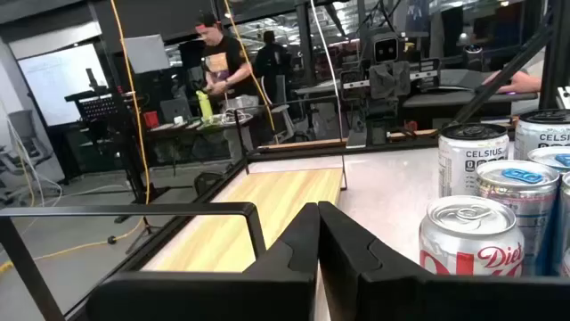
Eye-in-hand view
1. whats the distance to the canned beverage seen at 472,239 from the gripper fingers
14.0 centimetres.
2. left or right of the gripper, the soda can seen at 517,182?
Right.
3. Along the line the hand is pointing, how far ahead of the fingertips does the soda can seen at 517,182 lie?
10.3 centimetres.
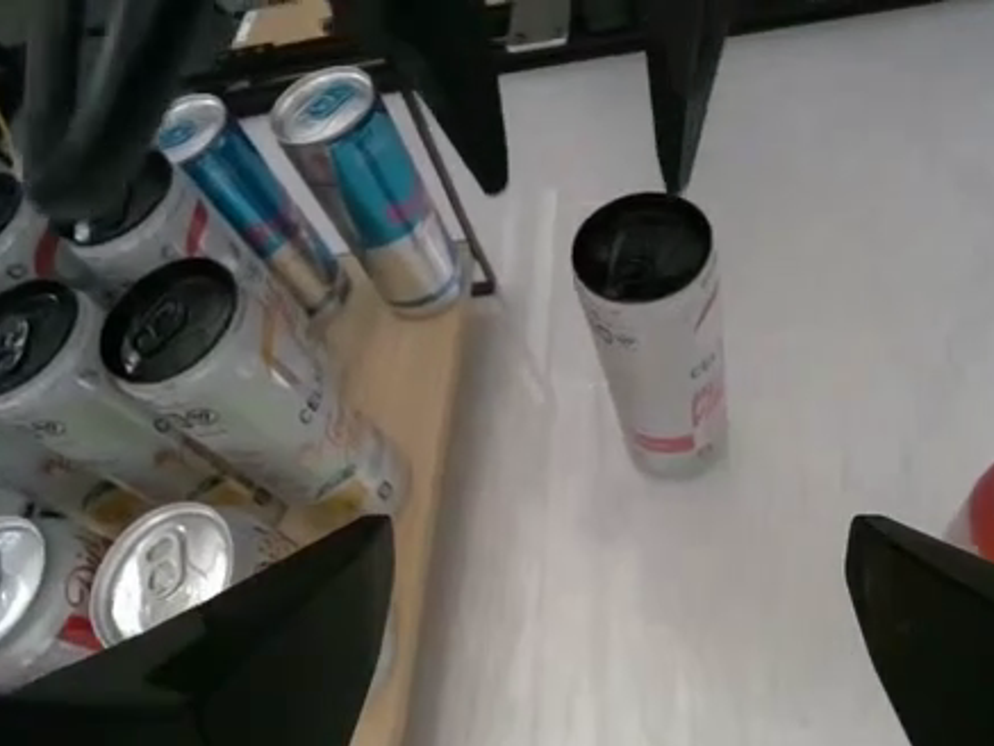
4. whats the distance to the silver-topped can seen at 3,594 from the gripper fingers
25.9 centimetres.
5. left or right of the gripper, the blue can seen at 342,144?
Left.
6. Along the line the hand is pointing, how far ahead of the fingertips does the blue can seen at 342,144 lie?
25.1 centimetres.
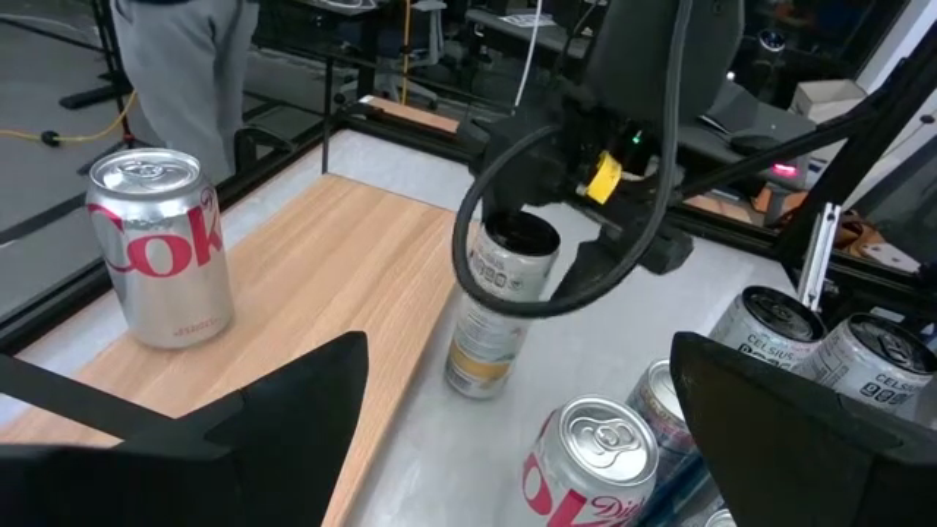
7. whats the distance to the Diet Coke can seen at 590,461 from the gripper fingers
16.0 centimetres.
8. left or right of the gripper, the canned beverage seen at 151,202?
Left.
9. Along the line the hand is pointing, how far ahead of the fingertips does the soda can seen at 769,327 lie?
17.9 centimetres.
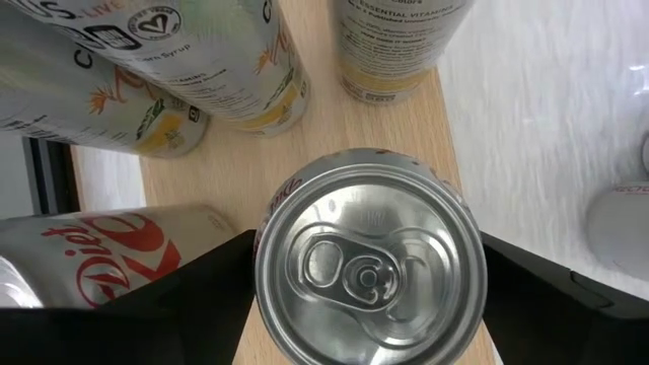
10. whats the distance to the silver Diet Coke can seen at 79,258 from the gripper fingers
8.5 centimetres.
